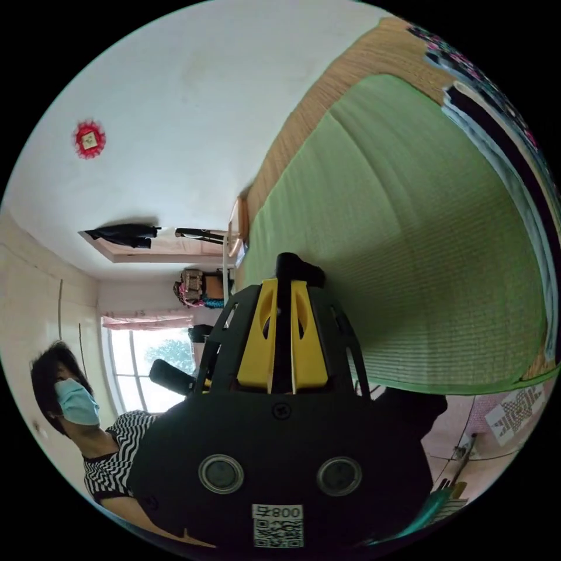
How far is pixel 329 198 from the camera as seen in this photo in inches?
13.28

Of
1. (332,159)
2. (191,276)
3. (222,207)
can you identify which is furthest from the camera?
(191,276)

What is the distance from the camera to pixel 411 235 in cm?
18.7

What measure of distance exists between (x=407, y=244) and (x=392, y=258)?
0.106ft

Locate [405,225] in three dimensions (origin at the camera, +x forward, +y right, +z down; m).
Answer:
(0.194, 0.185, -0.093)

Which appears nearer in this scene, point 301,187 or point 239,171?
point 301,187

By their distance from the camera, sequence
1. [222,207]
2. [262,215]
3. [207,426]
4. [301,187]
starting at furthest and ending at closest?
[222,207]
[262,215]
[301,187]
[207,426]

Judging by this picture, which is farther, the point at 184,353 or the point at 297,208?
the point at 184,353

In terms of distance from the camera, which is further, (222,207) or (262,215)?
(222,207)

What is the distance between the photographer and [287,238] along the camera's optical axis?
51.8 centimetres

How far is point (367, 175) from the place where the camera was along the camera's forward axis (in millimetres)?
238

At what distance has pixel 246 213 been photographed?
3.011 feet

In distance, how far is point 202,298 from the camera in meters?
2.32

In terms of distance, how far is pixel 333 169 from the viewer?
0.31 metres

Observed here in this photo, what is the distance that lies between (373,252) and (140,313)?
3421mm

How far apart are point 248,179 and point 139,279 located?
2.84 meters

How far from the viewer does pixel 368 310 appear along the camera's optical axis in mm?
258

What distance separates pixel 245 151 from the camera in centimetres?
61.8

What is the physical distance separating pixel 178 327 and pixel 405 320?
322.4 cm

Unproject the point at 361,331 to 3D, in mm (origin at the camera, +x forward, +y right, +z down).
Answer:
(268, 142, 79)

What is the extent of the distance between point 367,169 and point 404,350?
318mm

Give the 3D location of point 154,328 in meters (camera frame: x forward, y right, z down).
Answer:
(2.384, -2.315, 0.742)

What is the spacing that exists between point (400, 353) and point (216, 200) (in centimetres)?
119.8
